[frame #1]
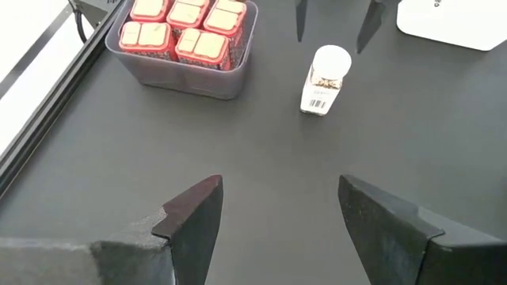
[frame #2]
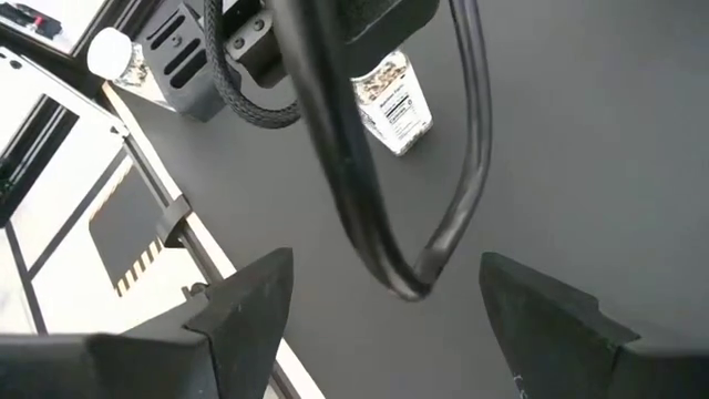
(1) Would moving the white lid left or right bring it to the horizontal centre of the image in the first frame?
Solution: left
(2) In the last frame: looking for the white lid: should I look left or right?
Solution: left
